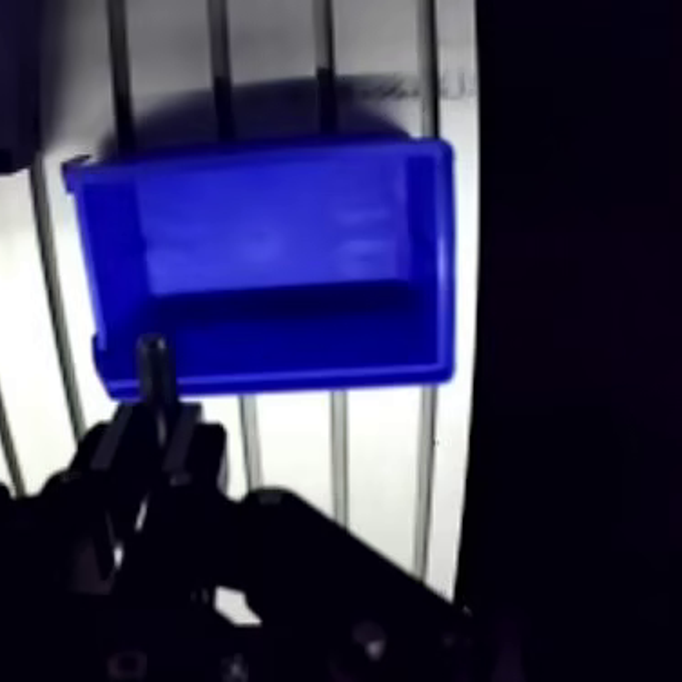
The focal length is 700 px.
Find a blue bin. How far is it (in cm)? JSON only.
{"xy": [269, 249], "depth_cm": 34.7}
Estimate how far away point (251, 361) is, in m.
0.310
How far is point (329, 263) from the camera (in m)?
0.349
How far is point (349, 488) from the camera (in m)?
0.403
